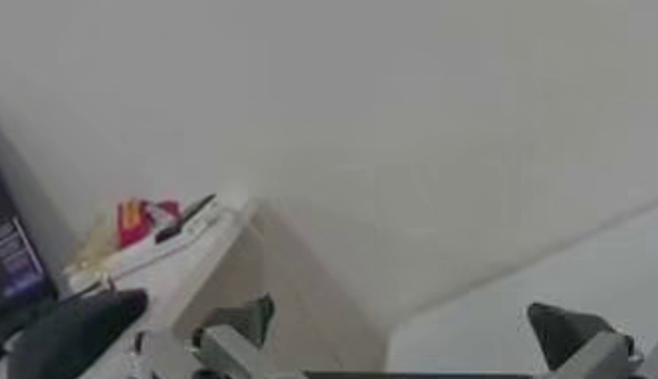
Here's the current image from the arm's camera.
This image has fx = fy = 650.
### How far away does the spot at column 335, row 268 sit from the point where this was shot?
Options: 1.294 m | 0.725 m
0.725 m

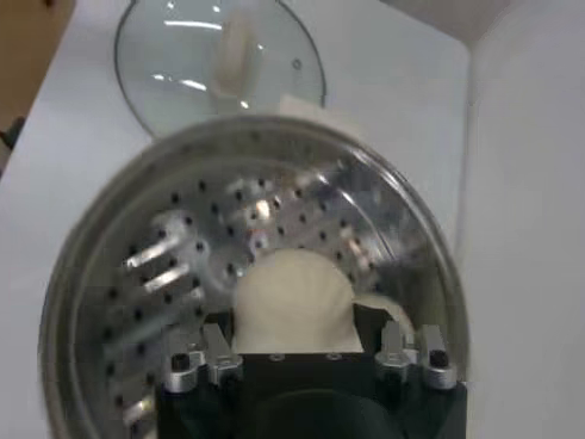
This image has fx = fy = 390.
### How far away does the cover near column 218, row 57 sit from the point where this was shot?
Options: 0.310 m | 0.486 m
0.486 m

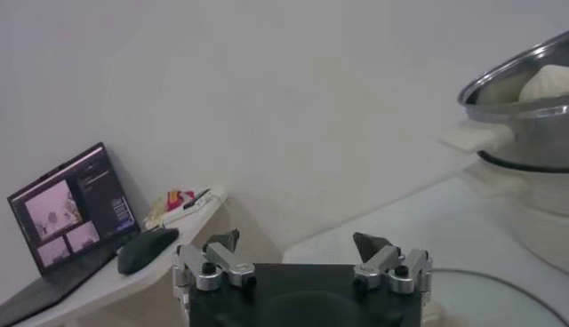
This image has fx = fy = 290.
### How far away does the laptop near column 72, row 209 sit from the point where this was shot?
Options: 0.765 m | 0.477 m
0.765 m

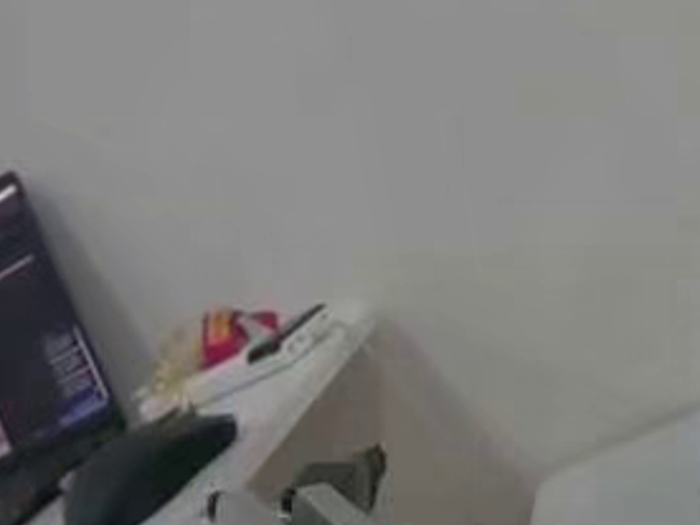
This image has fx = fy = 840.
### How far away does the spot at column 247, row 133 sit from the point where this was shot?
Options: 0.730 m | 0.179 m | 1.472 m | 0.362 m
0.730 m

